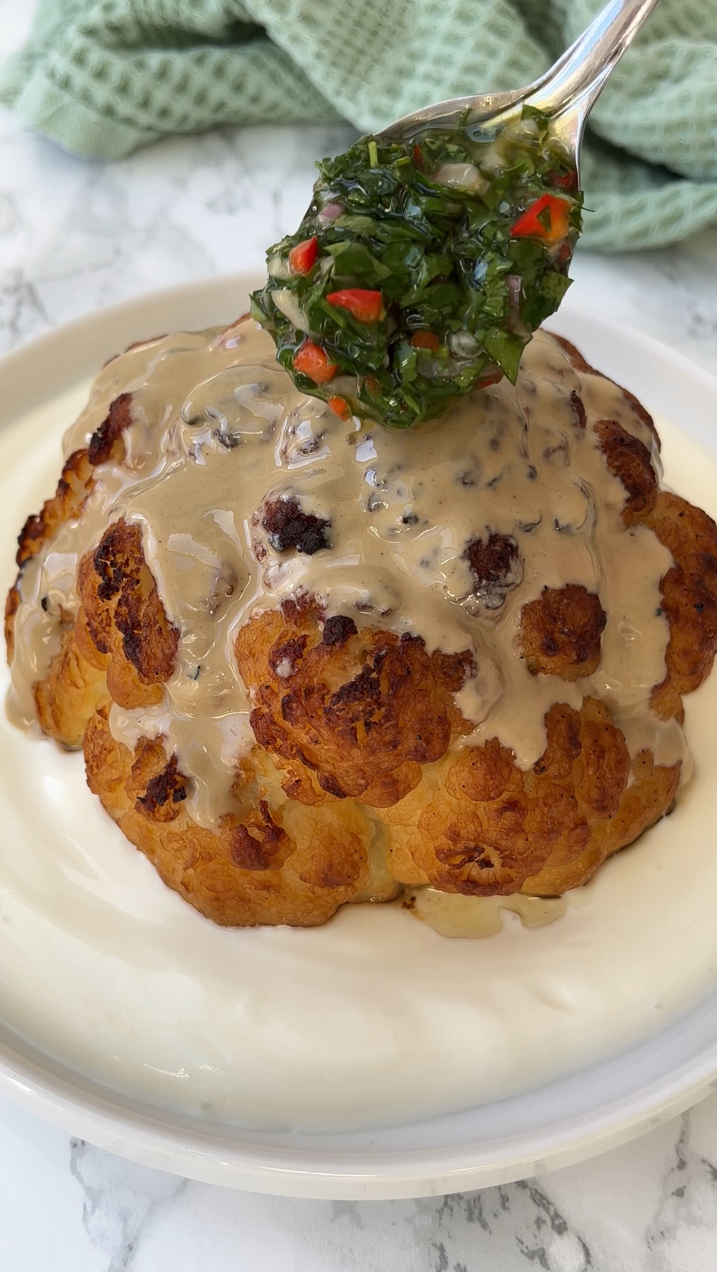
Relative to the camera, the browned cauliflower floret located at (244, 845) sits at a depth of 333 mm.
